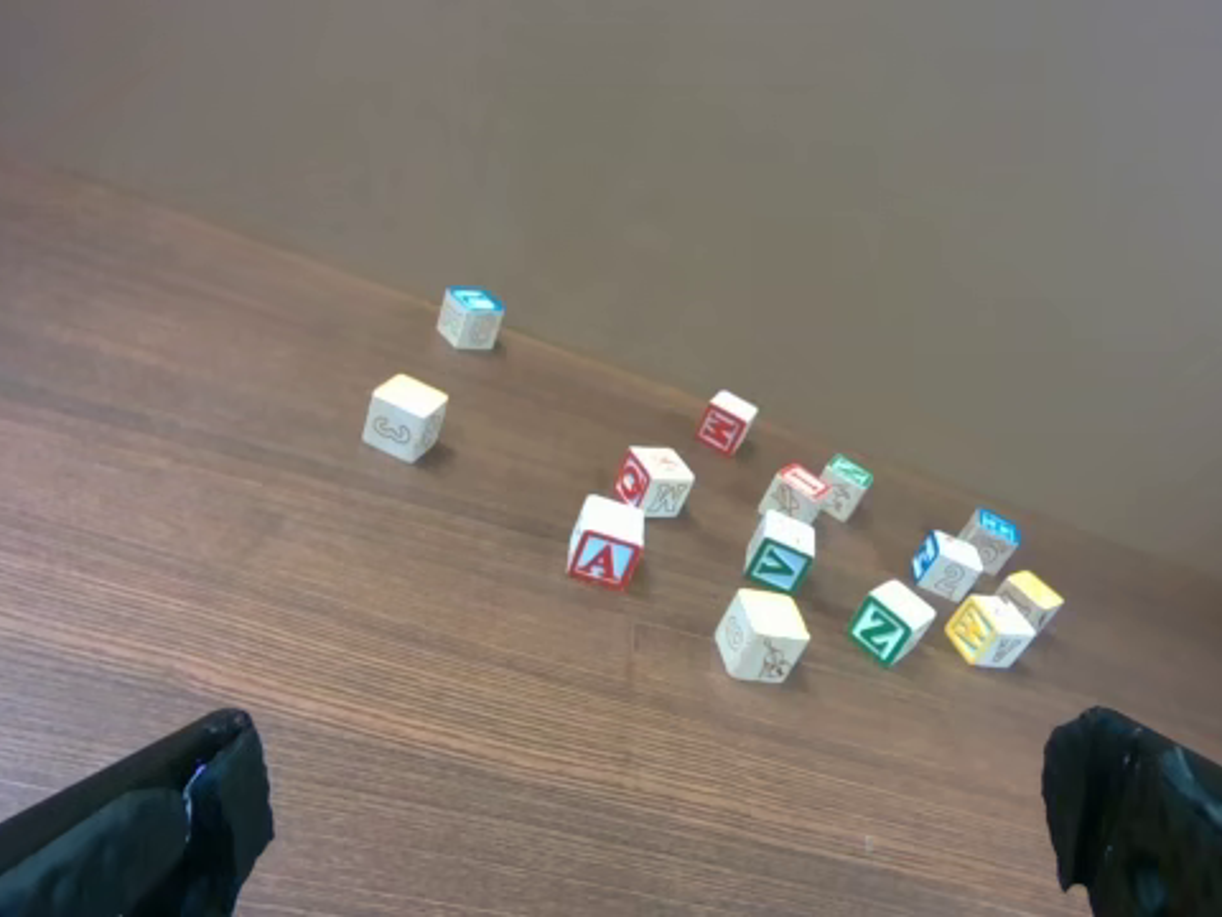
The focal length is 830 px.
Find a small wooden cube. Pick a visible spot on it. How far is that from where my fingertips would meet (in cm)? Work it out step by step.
Where the fingertips would meet: pixel (663, 753), depth ~ 9.5 cm
Small wooden cube: pixel (406, 403), depth ~ 40.7 cm
Ahead = object depth - fingertip depth = 40.7 - 9.5 = 31.2 cm
Right of the fingertips ~ -13.0 cm
Down from the fingertips ~ -6.2 cm
Total distance = sqrt(ahead**2 + right**2 + down**2) = sqrt(31.2**2 + (-13.0)**2 + (-6.2)**2) = 34.4 cm
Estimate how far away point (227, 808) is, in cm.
8.7
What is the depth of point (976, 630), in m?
0.463
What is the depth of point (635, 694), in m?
0.344
